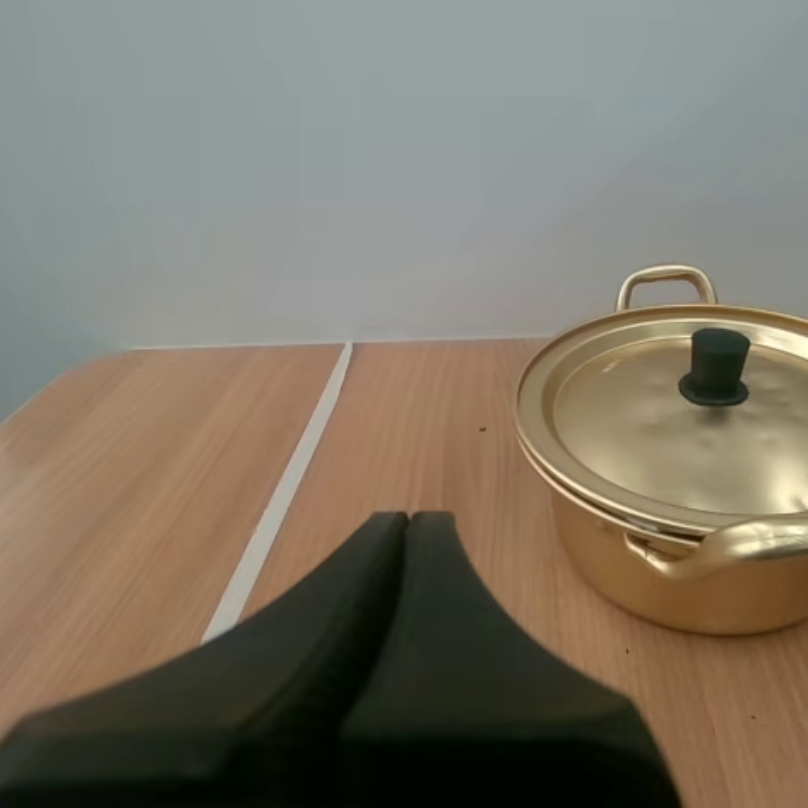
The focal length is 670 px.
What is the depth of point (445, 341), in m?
0.507
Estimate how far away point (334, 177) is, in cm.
44.6
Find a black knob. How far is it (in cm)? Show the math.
Pixel: (714, 363)
Opposite edges: (711, 406), (716, 328)
Size in pixels = sqrt((716 - 711)^2 + (406 - 328)^2) = 78 px
Real size ≈ 3.2 cm
Depth = focal length * real size / size in pixels = 670 * 3.2 / 78 = 27.5 cm
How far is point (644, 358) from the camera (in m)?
0.318
